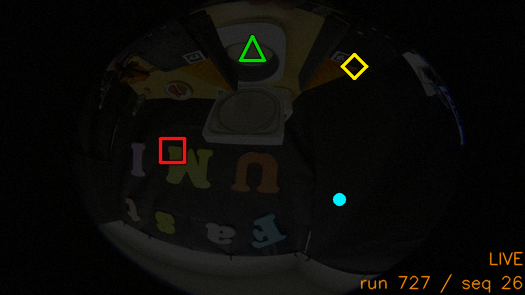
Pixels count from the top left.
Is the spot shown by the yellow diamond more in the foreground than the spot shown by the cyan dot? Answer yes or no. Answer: Yes
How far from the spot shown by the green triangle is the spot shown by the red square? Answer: 805 millimetres
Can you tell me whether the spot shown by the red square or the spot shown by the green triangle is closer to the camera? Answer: The spot shown by the green triangle
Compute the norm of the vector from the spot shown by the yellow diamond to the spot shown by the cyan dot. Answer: 809 millimetres
